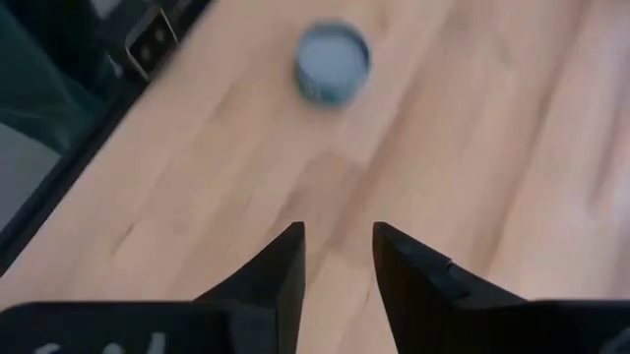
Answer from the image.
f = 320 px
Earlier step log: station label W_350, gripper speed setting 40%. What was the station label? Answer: The station label was W_350.
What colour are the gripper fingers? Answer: The gripper fingers are black.
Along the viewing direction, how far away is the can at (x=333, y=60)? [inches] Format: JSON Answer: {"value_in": 10.6}
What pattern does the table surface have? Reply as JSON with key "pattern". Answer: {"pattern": "wood grain"}
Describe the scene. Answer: A wrist or gripper camera looks down at a light wooden surface, with two black gripper fingers at the bottom. A small round object sits near the top of the view. A dark edge and a dark, blurry area are on the left.
